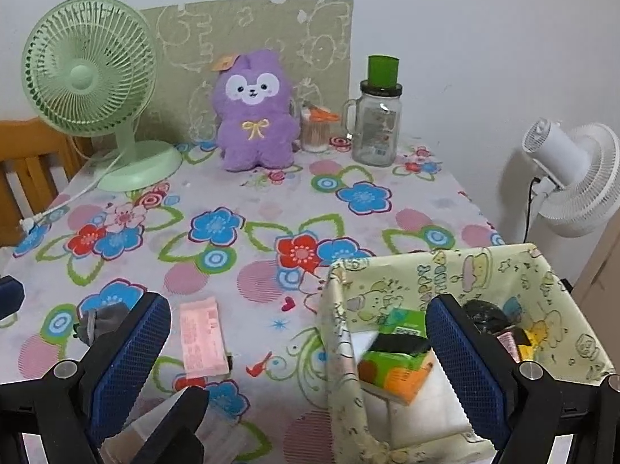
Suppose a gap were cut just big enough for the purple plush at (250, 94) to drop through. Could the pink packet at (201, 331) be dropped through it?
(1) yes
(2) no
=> 1
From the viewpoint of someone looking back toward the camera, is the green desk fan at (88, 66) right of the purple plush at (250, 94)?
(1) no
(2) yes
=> 2
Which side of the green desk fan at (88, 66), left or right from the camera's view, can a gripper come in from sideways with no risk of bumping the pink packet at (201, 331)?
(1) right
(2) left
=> 2
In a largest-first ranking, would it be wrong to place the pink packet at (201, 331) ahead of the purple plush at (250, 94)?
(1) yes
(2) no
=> 1
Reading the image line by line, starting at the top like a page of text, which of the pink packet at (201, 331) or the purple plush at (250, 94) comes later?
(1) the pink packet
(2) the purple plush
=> 1
